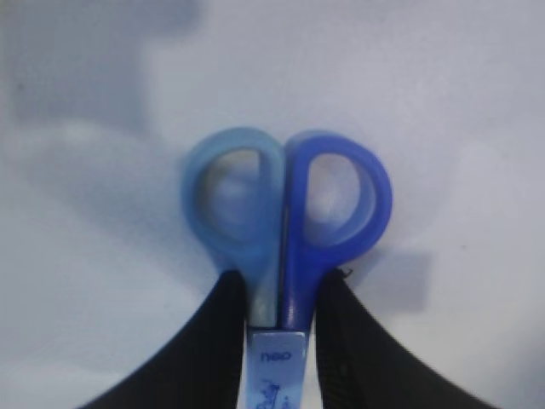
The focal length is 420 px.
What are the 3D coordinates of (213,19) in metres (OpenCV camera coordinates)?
(-0.012, -0.034, 0.084)

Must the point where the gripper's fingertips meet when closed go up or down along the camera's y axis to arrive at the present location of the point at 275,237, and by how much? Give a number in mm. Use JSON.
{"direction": "up", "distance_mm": 20}

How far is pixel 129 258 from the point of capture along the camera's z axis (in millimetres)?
104

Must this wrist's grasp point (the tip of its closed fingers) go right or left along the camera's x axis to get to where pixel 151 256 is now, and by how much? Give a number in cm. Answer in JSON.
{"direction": "left", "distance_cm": 3.3}

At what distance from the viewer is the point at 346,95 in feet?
0.301

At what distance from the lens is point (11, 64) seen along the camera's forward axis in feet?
0.280

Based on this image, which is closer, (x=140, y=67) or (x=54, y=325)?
(x=140, y=67)

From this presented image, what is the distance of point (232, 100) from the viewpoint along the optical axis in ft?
0.297

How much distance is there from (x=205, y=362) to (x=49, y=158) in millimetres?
56

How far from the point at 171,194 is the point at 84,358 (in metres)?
0.055

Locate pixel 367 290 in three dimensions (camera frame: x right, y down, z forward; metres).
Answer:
(0.025, 0.027, 0.112)

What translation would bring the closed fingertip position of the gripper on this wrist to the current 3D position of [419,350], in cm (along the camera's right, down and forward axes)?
(4.0, 1.4, 0.1)

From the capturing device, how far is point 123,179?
96mm

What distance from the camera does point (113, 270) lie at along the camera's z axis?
0.345ft

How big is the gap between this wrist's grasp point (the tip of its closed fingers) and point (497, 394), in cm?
7.5

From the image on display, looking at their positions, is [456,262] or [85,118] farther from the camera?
[456,262]

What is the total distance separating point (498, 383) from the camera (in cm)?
12.9

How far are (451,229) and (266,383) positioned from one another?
0.062 meters

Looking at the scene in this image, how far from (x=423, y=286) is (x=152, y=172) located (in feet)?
0.249

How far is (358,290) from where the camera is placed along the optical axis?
0.368ft

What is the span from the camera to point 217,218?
0.343 ft

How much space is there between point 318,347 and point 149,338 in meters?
0.046

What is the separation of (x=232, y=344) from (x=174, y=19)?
0.068 meters

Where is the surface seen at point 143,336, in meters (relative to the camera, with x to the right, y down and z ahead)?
(-0.035, 0.039, 0.113)

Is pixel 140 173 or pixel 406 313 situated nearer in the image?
pixel 140 173
